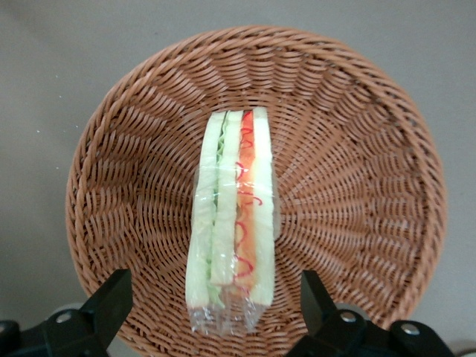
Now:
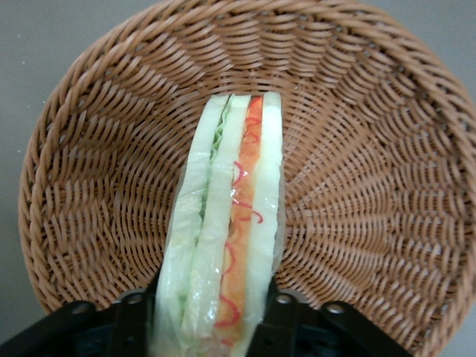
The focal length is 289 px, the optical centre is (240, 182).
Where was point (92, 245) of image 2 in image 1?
[121, 241]
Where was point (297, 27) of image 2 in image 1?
[274, 55]
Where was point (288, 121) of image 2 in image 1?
[275, 128]
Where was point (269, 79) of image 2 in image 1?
[257, 95]
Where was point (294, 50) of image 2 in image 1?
[274, 73]
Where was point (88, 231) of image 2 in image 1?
[118, 229]
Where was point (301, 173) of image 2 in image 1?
[289, 169]
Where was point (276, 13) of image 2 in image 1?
[257, 47]
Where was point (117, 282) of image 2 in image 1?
[142, 271]
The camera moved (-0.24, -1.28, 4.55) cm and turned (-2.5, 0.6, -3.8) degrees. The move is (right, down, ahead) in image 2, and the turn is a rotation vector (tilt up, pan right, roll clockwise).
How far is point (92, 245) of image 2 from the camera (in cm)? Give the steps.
In image 1: (121, 241)
Lens distortion: small
With the camera's turn undone = (121, 241) rotated by (2.5, -0.6, 3.8) degrees = (115, 220)
Shift in y = 220 - 245 = -25 px
Pixels from centre = 220 - 182 = 38 px
Depth = (focal length · move down - pixels from centre · move ahead) / shift = (289 · (-1.28) - 38 · 4.55) / (-25) = (-369.92 - 172.9) / (-25) = -542.82 / (-25) = 21.7 cm
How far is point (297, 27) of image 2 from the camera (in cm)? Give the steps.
In image 1: (274, 55)
Lens distortion: small
With the camera's turn undone = (274, 55) rotated by (2.5, -0.6, 3.8) degrees = (281, 42)
Shift in x = 281 - 297 = -16 px
Pixels from centre = 281 - 240 = 41 px
Depth = (focal length · move right - pixels from centre · move ahead) / shift = (289 · (-0.24) - 41 · 4.55) / (-16) = (-69.36 - 186.55) / (-16) = -255.91 / (-16) = 16.0 cm
